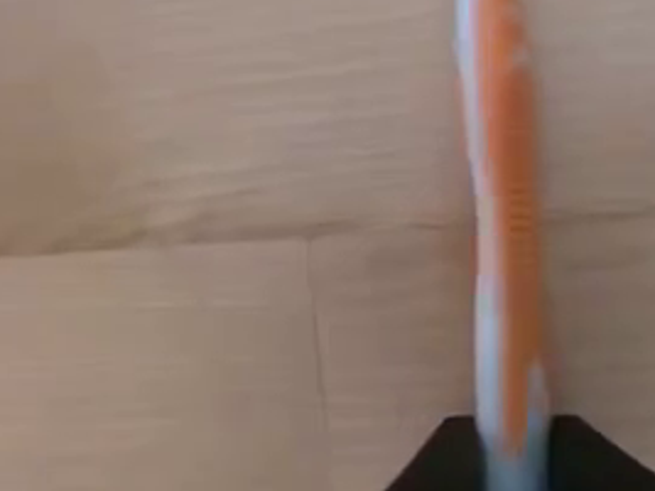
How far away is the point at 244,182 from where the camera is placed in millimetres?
103

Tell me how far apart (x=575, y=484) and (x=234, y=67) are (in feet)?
0.209

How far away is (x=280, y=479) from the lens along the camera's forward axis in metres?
0.104

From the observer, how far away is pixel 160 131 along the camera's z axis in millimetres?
105

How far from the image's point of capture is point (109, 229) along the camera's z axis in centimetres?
10.8

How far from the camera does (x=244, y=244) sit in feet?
0.339

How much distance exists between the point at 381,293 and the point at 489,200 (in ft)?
0.058

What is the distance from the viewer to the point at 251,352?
0.342ft

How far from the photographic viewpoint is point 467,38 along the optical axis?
94 mm

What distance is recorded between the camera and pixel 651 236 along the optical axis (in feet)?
0.299

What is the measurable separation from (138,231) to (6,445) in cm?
3.6

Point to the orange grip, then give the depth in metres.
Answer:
[516,300], 0.093 metres

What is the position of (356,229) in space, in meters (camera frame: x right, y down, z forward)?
(0.004, -0.002, 0.100)

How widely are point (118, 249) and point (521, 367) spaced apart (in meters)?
0.053

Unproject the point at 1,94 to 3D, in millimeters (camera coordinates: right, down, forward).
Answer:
(-41, -19, 110)
